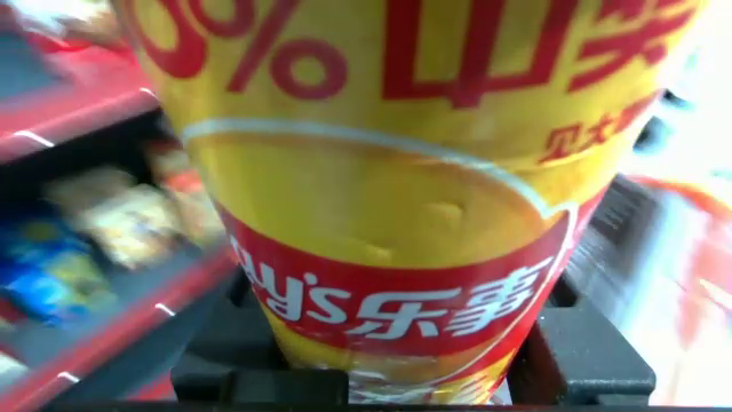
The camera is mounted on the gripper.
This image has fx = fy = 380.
Operator: Given the spot at (189, 280) and the spot at (219, 361), return the one farther from the camera.
A) the spot at (189, 280) B) the spot at (219, 361)
Robot: A) the spot at (189, 280)
Operator: ok so the spot at (38, 337) and the spot at (382, 293), which one is further away from the camera in this shot
A) the spot at (38, 337) B) the spot at (382, 293)
Robot: A) the spot at (38, 337)
Operator: What distance is there between the spot at (219, 361) and the spot at (38, 337)?
A) 83.8 centimetres B) 388.7 centimetres C) 180.5 centimetres D) 837.3 centimetres
Robot: A) 83.8 centimetres
Operator: Measure how far the spot at (60, 240) and the spot at (325, 341) are from each other.
A) 81.4 centimetres B) 39.5 centimetres
Robot: A) 81.4 centimetres
Operator: Does the spot at (60, 240) lie farther from the camera than the spot at (325, 341)?
A) Yes B) No
Robot: A) Yes
Operator: Estimate the camera's range to the spot at (90, 343).
A) 66.5 centimetres B) 31.5 centimetres C) 140.4 centimetres
Robot: A) 66.5 centimetres
